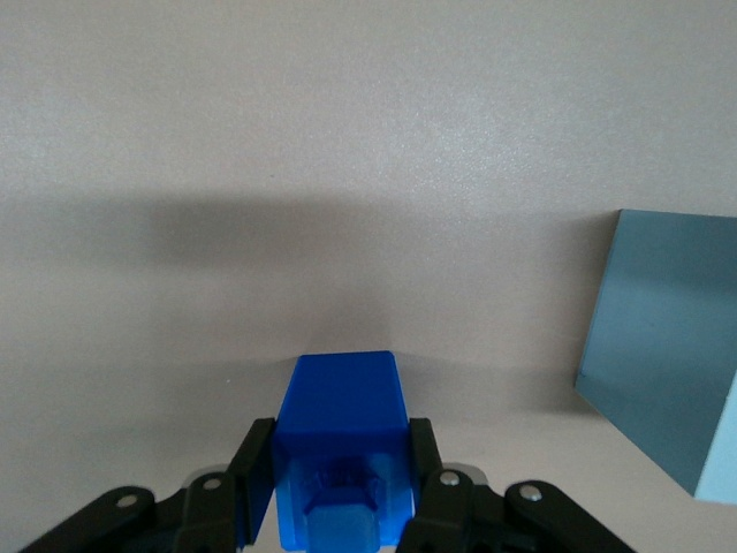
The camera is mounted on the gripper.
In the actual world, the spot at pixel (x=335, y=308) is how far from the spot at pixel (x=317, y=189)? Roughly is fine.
53 millimetres
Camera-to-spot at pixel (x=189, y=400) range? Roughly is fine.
207 millimetres
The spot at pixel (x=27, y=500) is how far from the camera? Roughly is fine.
214 millimetres
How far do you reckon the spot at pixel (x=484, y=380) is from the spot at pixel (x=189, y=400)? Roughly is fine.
140 millimetres
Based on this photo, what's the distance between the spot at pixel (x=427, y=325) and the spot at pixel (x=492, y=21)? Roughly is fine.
131 millimetres
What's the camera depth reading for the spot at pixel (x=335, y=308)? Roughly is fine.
201 millimetres
